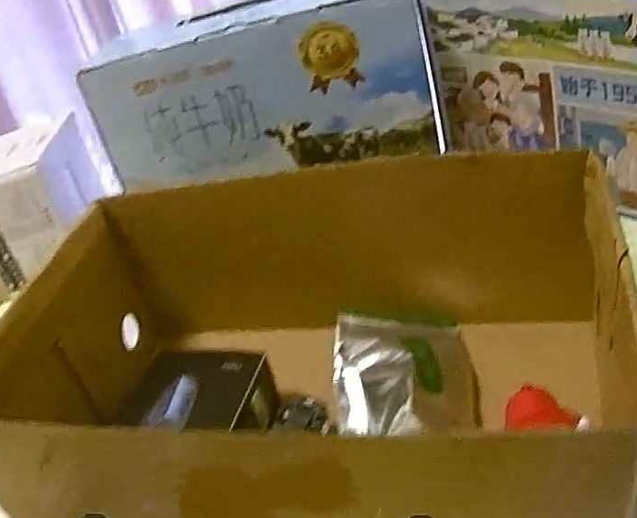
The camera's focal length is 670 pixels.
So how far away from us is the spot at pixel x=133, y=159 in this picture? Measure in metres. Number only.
0.561

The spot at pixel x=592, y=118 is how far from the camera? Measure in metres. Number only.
0.501

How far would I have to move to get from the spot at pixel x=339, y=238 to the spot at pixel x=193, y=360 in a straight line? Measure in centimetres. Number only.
12.1

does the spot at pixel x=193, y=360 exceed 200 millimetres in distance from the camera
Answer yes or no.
Yes

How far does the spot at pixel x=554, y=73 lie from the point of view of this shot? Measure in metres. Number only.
0.502

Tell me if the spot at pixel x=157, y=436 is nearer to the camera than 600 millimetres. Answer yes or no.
Yes

